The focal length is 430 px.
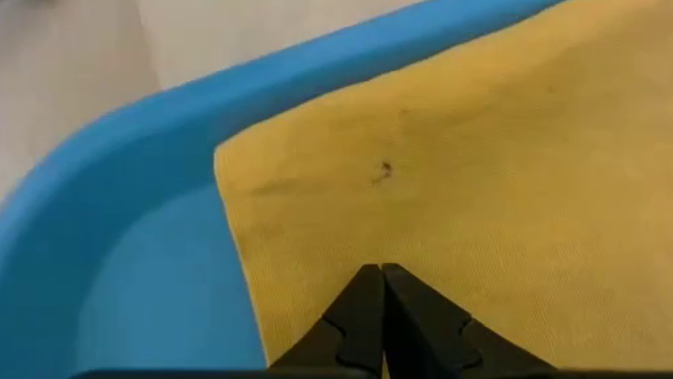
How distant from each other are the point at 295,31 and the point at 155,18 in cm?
4.5

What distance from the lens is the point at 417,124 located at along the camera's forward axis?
0.114 metres

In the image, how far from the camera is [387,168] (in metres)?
0.116

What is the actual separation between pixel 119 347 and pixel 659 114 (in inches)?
6.14

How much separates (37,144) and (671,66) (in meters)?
0.180

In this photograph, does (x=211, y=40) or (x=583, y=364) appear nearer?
(x=583, y=364)

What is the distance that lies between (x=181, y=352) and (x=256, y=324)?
0.021m

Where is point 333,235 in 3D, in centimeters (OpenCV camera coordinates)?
(-0.1, 1.2, 11.5)

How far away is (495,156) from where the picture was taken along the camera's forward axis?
0.116 meters

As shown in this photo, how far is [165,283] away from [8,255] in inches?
1.44

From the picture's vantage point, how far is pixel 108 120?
4.09 inches

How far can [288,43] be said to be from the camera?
12.7 centimetres

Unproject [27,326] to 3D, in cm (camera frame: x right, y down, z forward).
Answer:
(-7.8, 3.4, 10.6)

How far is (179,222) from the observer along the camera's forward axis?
11.9cm

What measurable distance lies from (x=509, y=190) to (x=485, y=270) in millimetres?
22

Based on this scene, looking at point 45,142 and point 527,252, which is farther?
point 45,142

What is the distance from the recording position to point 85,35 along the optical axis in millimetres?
136

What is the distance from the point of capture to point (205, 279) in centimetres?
11.6

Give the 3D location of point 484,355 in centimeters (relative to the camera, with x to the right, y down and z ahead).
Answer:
(2.1, 2.3, 6.0)

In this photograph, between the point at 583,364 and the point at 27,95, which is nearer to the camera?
the point at 583,364

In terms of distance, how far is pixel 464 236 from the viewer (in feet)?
0.371
